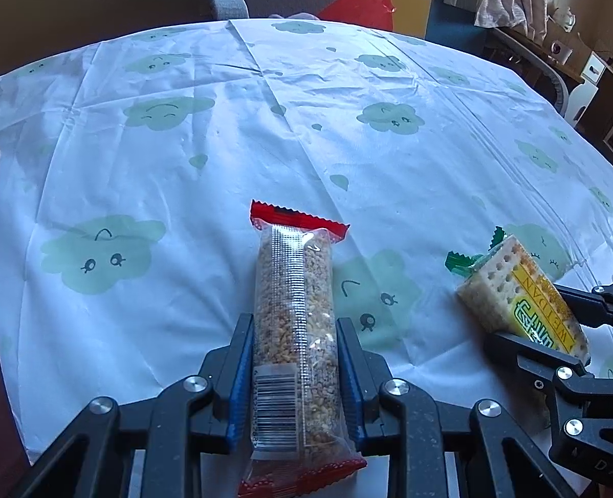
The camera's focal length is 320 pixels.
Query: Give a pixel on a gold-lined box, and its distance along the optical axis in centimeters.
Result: No gold-lined box in this image.
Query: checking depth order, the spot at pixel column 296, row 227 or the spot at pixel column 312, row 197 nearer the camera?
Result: spot at pixel column 296, row 227
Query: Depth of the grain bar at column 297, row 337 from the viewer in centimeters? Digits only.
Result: 10.0
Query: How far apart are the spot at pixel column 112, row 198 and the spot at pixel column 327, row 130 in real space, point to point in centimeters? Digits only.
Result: 14.8
